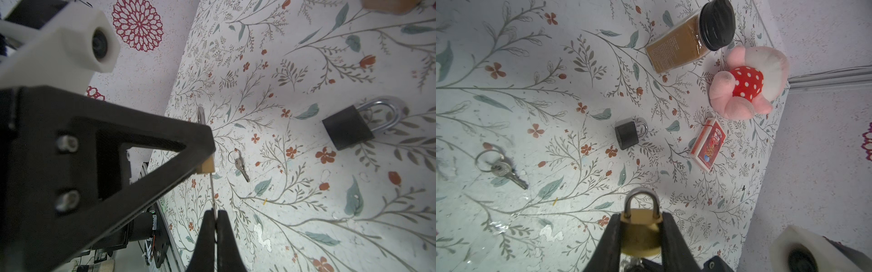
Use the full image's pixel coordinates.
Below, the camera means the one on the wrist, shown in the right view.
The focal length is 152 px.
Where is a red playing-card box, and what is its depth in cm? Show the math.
Location: (706, 143)
Edge pixels: (698, 165), (718, 122)
Size in the image = √((718 - 698)² + (165 - 122)²) = 47 px
Physical size ≈ 9.2 cm
Depth = focal length × physical size / size in the image = 152 × 9.2 / 47 = 29.8 cm
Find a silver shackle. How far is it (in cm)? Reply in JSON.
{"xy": [646, 132], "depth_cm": 23.7}
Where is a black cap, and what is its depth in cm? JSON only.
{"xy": [718, 25], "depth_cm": 15.1}
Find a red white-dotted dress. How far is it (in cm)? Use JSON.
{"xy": [747, 83], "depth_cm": 27.5}
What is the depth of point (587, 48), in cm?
18.8
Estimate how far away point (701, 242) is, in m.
0.359
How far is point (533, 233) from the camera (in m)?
0.178
